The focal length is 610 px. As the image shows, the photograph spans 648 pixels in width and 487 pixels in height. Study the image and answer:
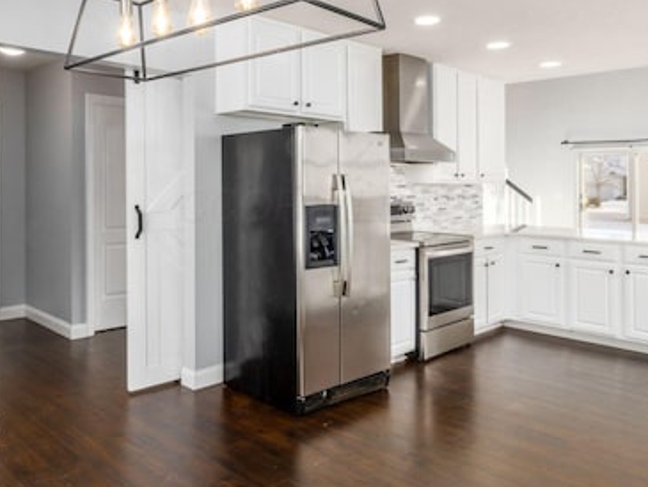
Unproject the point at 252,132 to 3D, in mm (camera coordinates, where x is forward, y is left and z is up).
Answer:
(3853, 461, 717)

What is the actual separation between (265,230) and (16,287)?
3.41 m

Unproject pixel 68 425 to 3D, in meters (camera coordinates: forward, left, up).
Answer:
(3.36, 1.42, -1.00)

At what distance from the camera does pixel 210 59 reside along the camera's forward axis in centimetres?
388

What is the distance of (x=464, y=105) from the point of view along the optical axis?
5638 mm

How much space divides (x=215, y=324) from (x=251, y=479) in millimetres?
1458

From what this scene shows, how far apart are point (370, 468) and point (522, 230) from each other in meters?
3.47

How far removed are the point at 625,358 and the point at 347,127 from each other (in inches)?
109

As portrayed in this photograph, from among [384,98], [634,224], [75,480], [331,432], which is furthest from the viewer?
[634,224]

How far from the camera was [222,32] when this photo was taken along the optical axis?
378cm

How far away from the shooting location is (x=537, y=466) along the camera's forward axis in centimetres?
298

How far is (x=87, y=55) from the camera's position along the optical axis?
3.34 meters

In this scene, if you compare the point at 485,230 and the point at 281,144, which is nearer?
the point at 281,144

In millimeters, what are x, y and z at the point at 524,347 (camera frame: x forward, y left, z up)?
(5115, -1625, -836)

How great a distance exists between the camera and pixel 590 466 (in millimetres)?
2989

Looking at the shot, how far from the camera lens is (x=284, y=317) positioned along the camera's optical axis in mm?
3657

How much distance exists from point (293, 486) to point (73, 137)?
146 inches

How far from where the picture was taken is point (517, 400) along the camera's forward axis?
152 inches

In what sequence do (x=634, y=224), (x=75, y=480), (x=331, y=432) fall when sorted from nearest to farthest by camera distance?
(x=75, y=480)
(x=331, y=432)
(x=634, y=224)

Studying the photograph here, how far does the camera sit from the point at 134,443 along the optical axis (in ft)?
10.4

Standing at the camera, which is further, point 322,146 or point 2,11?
point 322,146

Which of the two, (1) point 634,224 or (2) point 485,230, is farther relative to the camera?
(1) point 634,224

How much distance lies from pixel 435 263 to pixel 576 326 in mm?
1489
